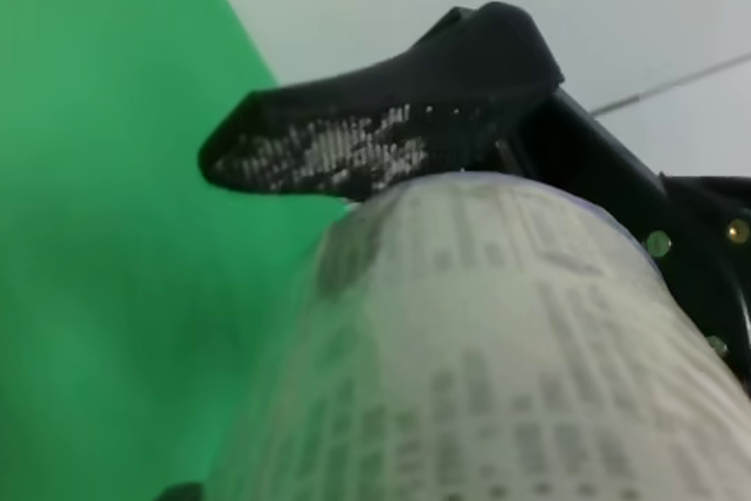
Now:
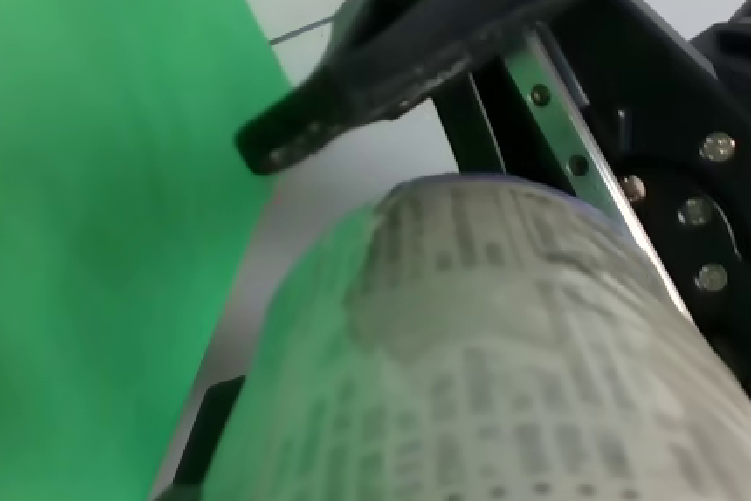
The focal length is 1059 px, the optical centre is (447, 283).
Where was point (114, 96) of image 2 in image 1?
[201, 261]
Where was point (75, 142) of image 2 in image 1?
[164, 304]
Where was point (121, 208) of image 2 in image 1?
[201, 367]
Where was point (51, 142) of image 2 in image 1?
[142, 305]
